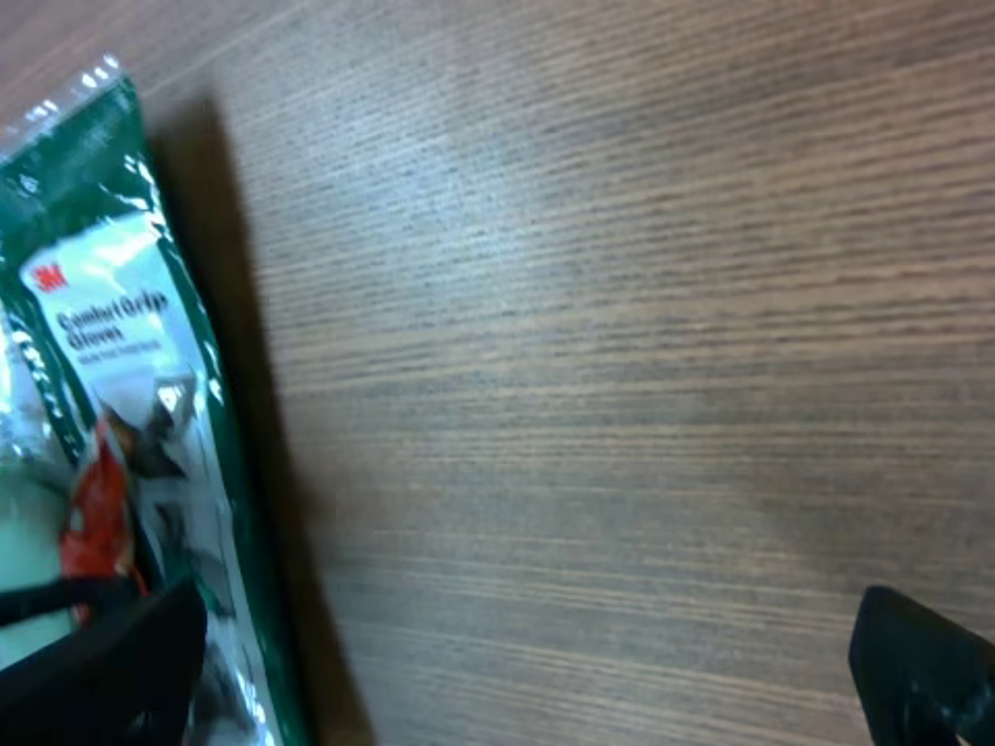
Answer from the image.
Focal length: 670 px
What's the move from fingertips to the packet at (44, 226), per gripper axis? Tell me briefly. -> 6 in left, 1 in up and 6 in forward to get there.
